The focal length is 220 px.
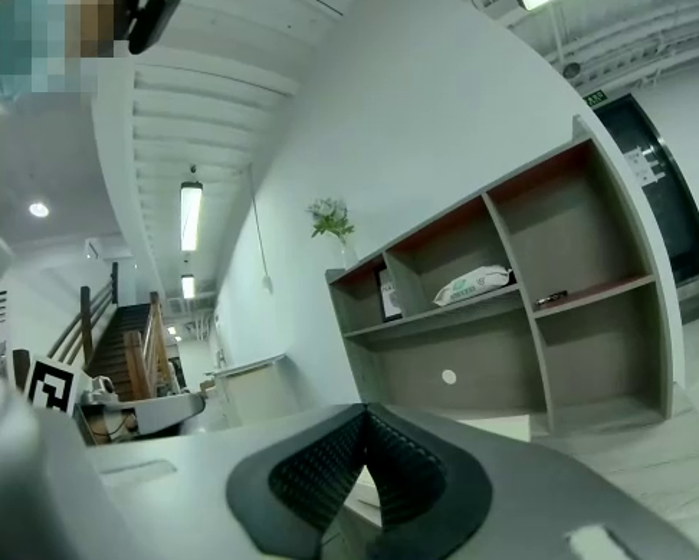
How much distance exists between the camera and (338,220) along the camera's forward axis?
0.823m

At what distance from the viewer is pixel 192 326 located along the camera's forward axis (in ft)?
15.564

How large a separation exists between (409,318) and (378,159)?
61.6cm

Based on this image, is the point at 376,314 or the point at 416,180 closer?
the point at 416,180

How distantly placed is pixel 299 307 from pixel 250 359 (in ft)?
5.365

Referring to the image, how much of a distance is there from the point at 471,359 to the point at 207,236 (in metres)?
3.553

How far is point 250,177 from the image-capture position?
2.020 meters

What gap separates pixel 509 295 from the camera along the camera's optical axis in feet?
1.512

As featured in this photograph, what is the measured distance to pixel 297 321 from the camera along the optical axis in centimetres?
139.7

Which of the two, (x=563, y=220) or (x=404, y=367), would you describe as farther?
(x=404, y=367)

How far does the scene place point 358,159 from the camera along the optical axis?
2.839 ft

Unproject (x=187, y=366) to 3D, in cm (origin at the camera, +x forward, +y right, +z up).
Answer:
(440.2, -396.6, -200.1)

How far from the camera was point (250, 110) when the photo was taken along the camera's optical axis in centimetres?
147.4

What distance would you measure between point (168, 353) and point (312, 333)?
207.42 inches

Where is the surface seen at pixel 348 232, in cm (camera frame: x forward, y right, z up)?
(83.9, -0.4, 18.5)

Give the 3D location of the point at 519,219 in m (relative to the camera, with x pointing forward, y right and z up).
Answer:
(0.438, 0.415, 0.158)

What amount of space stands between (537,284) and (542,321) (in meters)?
0.094

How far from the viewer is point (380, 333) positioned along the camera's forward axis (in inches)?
32.32

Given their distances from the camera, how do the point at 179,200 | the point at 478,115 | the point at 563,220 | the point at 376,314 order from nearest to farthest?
the point at 563,220, the point at 478,115, the point at 376,314, the point at 179,200

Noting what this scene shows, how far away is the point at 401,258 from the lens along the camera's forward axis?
2.156 feet

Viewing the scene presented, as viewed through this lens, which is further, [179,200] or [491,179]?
[179,200]

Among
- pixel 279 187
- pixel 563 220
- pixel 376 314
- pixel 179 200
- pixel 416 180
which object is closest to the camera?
pixel 563 220

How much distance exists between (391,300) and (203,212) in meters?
2.781
